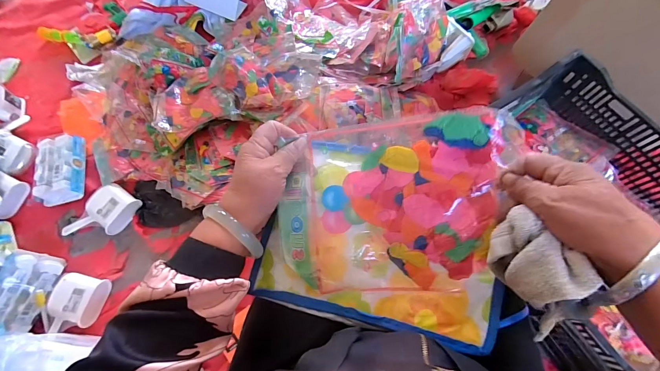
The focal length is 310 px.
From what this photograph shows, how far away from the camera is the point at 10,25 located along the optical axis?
1.078m

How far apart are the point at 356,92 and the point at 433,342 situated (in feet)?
2.202

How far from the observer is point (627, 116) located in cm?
67.3

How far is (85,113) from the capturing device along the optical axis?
0.906 m

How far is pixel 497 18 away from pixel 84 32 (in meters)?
1.324

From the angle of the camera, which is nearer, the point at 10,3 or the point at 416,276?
the point at 416,276

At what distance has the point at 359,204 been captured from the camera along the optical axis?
0.342 metres

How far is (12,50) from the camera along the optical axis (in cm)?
104.0

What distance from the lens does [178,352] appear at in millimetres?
267

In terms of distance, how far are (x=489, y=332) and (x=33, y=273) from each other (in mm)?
938

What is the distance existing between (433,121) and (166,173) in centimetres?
76.8

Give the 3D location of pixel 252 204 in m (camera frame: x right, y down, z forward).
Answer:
(-0.077, 0.019, 0.311)

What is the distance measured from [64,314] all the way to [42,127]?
22.85 inches

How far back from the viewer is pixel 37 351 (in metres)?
0.579

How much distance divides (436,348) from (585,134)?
76.5 cm

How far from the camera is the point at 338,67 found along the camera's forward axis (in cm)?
89.0

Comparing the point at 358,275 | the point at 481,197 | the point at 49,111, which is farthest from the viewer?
the point at 49,111

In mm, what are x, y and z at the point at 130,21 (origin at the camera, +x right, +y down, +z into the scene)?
(-636, -522, 1002)

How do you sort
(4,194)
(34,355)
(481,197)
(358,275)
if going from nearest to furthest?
(481,197), (358,275), (34,355), (4,194)

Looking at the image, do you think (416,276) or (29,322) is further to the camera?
(29,322)

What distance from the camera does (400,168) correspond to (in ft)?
1.082

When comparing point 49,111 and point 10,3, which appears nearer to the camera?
point 49,111

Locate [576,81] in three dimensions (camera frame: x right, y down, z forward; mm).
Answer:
(567, -240, 722)
